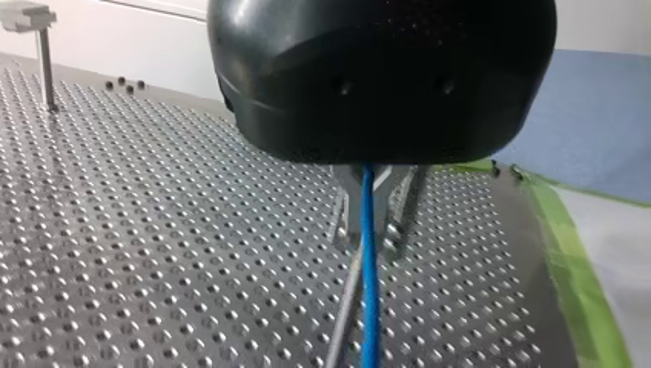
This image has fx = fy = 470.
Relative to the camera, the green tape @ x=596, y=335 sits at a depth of 34.3 centimetres.
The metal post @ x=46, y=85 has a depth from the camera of 52.2 centimetres.
